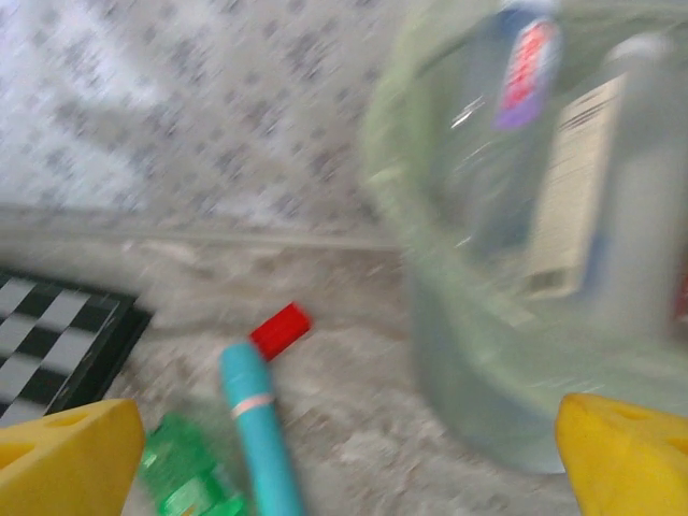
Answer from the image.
> If I flick the green bottle at pixel column 187, row 483 sideways toward whichever left-or-right border of the image is closest, does it go left or right?
Left.
> For a loop over y counting up from 0 in top-left-origin pixel coordinates, which is reached first, the green bottle at pixel column 187, row 483 or the red toy brick at pixel column 290, row 323?
The red toy brick.
> Seen from the wrist camera, if the red toy brick at pixel column 290, row 323 were carried over to a box held by the gripper, which way would the red toy brick at pixel column 290, row 323 move, left or right?
Right.
> Which side of the frame, right or left, is free of the green bottle at pixel column 187, row 483?
Right.
> If you read the image row by row starting at the top edge, which of the green bottle at pixel column 187, row 483 or the red toy brick at pixel column 290, row 323 comes up first?
The red toy brick.
